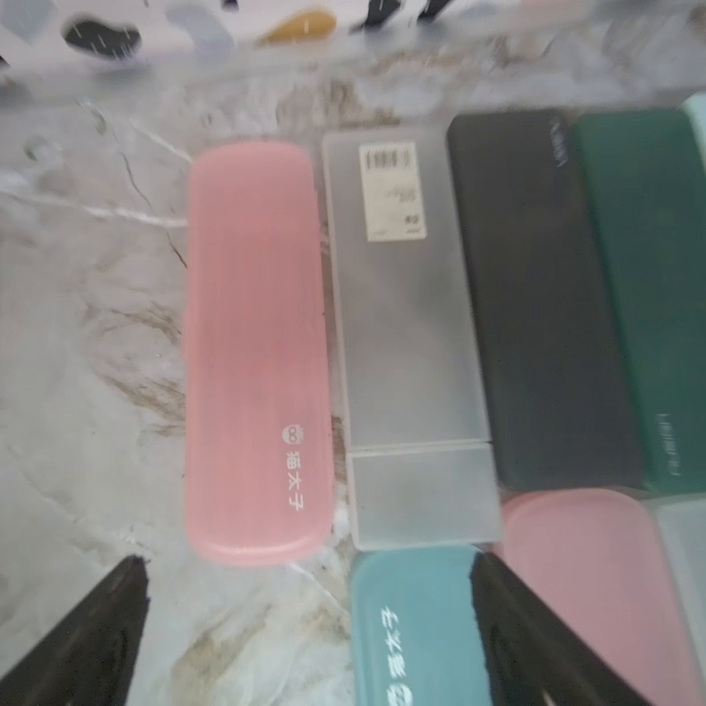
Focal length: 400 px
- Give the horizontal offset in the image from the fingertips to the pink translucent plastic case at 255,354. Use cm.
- Probably 3.1 cm left.
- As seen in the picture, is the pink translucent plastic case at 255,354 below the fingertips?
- No.
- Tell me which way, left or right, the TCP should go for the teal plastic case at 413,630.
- Right, I think.
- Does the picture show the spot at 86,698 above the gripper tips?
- No.
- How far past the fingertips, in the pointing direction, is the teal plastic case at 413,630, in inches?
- 1.9 in or so.
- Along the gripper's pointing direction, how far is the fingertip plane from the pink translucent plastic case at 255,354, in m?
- Still 0.124 m.
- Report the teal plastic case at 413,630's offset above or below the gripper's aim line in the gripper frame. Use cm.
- It's 10.0 cm down.
